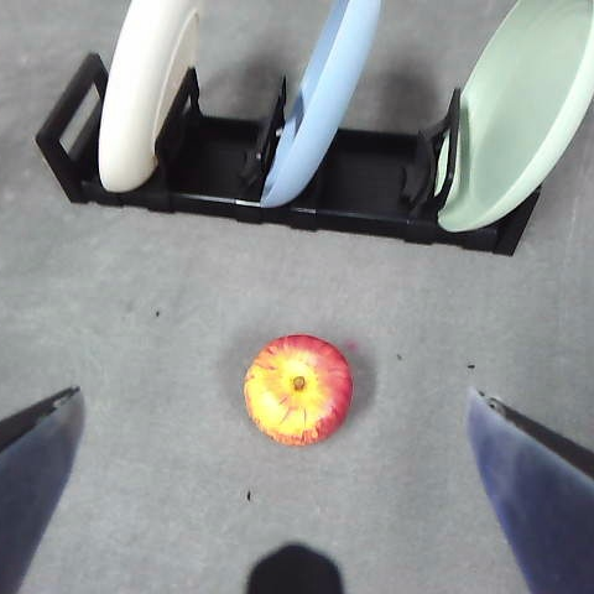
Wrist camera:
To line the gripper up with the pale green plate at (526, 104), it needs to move 18.3 centimetres to the right.
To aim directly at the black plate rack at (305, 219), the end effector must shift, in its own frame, down.
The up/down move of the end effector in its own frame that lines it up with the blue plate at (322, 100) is 5.9 centimetres up.
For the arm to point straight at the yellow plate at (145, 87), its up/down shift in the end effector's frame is 6.7 centimetres up.
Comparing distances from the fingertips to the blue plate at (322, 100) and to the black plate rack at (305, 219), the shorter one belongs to the blue plate.
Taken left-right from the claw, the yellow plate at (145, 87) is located 9.7 centimetres to the left.
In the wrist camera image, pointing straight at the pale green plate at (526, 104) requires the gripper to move up.
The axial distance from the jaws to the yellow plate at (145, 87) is 29.5 centimetres.
